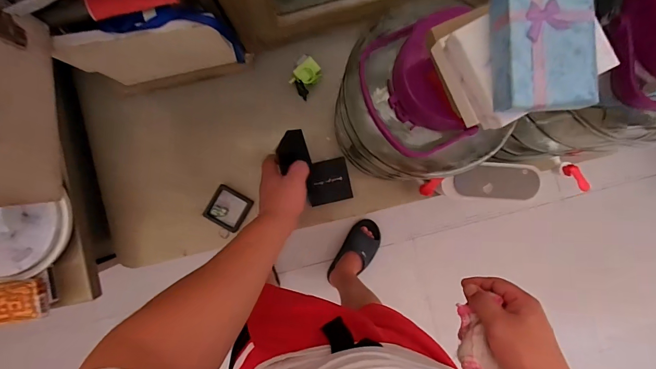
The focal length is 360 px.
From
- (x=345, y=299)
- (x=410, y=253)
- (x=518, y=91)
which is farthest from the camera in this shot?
(x=410, y=253)

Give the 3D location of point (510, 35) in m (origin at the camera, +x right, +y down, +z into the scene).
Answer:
(0.109, -0.089, 0.213)

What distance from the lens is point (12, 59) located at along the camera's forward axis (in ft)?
1.23

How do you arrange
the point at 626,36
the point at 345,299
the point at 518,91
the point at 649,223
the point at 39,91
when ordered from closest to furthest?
1. the point at 518,91
2. the point at 626,36
3. the point at 39,91
4. the point at 345,299
5. the point at 649,223

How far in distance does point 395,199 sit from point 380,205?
0.099 feet

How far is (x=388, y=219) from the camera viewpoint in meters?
1.34

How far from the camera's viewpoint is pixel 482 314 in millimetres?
410

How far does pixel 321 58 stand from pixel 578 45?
0.51 m

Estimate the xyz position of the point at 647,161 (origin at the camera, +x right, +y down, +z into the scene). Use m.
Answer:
(1.286, -0.093, 1.436)

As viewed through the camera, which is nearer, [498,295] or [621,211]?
[498,295]

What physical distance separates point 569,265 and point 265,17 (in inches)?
74.39

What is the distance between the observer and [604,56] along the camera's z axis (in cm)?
24.4

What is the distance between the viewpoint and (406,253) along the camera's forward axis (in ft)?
4.40

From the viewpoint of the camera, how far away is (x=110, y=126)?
64.4cm

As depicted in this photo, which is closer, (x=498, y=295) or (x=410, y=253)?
(x=498, y=295)

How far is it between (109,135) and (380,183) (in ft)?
1.65

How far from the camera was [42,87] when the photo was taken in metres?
0.41

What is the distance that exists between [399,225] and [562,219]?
101.0cm

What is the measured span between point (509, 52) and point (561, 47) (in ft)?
0.10

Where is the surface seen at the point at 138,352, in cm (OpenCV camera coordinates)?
(-15.4, 13.7, 29.2)

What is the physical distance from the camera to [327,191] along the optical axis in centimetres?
67.2

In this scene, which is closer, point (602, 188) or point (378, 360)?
point (378, 360)

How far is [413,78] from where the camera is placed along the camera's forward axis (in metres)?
0.39
